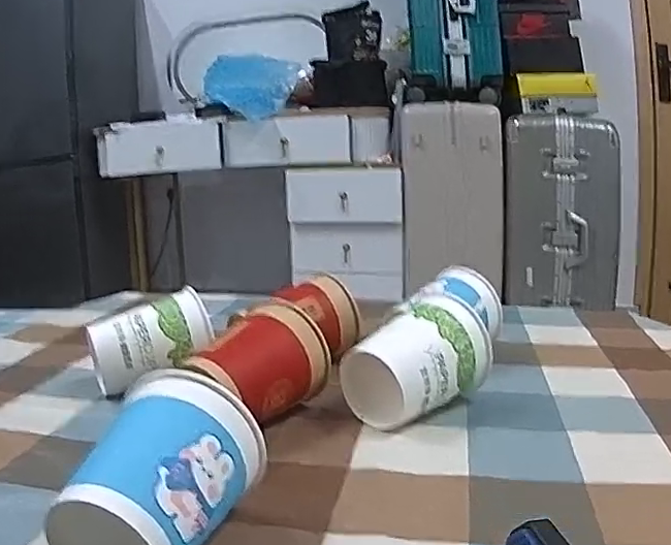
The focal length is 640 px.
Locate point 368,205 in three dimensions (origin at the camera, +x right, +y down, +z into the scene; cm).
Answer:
(9.9, -19.9, 189.5)

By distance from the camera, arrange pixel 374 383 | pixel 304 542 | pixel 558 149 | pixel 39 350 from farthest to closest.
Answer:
pixel 558 149 > pixel 39 350 > pixel 374 383 > pixel 304 542

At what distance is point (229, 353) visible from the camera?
360 millimetres

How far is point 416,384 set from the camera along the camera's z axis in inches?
14.47

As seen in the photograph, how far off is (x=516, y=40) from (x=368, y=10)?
0.473m

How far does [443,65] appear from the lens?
183.1 centimetres

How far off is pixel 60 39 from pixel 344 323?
1.919 meters

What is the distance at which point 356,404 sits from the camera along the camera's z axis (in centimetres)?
39.1

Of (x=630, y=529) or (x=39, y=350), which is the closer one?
(x=630, y=529)

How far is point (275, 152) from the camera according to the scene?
1.919m

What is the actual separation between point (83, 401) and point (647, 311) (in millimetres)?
2302

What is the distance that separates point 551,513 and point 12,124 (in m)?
2.227

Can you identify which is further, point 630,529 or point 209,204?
point 209,204

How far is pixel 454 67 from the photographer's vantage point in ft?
5.975

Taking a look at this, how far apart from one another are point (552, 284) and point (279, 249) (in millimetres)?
1039

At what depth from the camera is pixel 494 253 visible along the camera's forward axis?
184.9cm

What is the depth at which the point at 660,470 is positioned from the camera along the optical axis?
31.7 centimetres

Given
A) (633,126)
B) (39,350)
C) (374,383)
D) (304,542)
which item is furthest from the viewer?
(633,126)

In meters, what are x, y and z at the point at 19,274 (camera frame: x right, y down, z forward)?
(-1.142, -0.015, 2.106)

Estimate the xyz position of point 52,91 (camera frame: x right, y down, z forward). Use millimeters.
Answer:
(-946, -650, 1968)

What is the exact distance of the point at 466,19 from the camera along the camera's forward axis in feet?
5.869

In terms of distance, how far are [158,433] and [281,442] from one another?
0.141 metres

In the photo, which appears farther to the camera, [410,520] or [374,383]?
[374,383]
